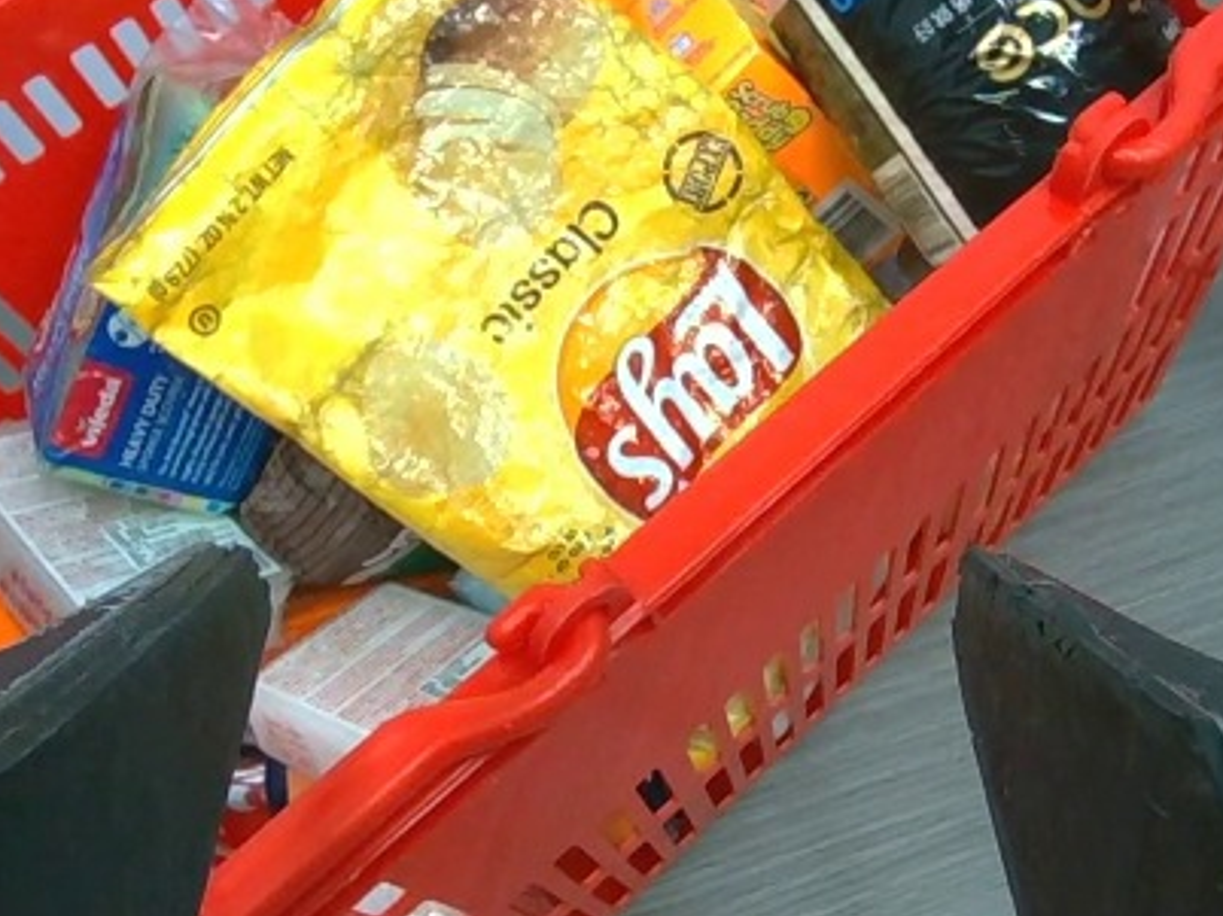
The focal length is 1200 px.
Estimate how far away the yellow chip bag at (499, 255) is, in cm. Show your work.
True size ≈ 15.8 cm
Opposite edges: (299, 449), (689, 73)
Size in the image = sqrt((689 - 299)^2 + (449 - 73)^2) = 542 px
Depth = focal length * true size / size in the image = 1200 * 15.8 / 542 = 35.0 cm
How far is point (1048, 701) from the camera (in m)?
0.117
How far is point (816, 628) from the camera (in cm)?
34.4
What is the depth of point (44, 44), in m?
0.379
